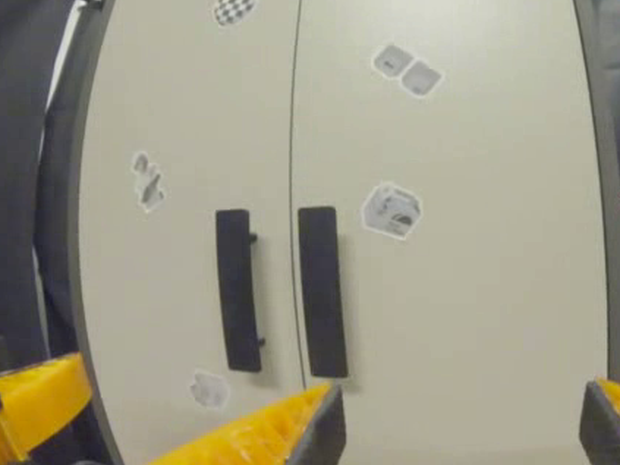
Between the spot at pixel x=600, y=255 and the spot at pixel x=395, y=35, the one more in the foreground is the spot at pixel x=600, y=255.
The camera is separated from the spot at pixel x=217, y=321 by 41.9cm.
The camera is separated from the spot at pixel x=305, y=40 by 40.8cm.
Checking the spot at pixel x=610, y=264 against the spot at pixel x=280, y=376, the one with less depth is the spot at pixel x=610, y=264.
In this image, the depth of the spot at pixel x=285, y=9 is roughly 41.9cm.
